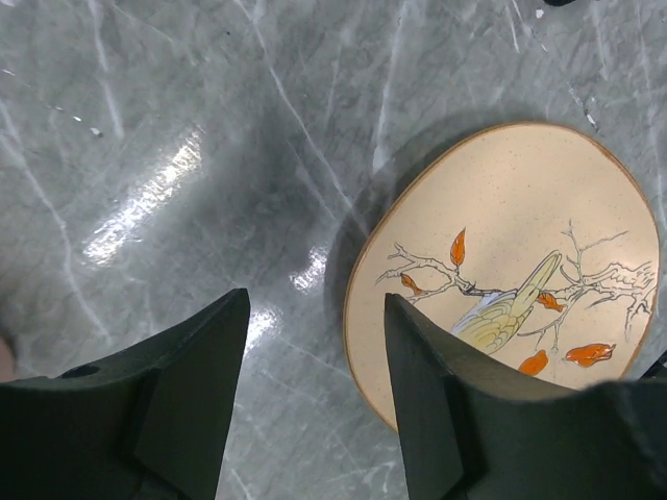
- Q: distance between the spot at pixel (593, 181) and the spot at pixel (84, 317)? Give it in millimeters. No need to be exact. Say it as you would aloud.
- Two hundred eighty-seven millimetres.
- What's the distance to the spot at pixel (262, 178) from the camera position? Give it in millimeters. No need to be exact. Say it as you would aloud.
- Two hundred ten millimetres.
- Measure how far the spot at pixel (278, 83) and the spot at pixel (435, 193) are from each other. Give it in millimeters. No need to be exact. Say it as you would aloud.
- Ninety-six millimetres.
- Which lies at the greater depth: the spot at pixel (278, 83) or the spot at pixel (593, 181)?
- The spot at pixel (593, 181).
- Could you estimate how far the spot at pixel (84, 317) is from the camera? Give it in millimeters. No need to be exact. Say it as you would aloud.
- Two hundred five millimetres.
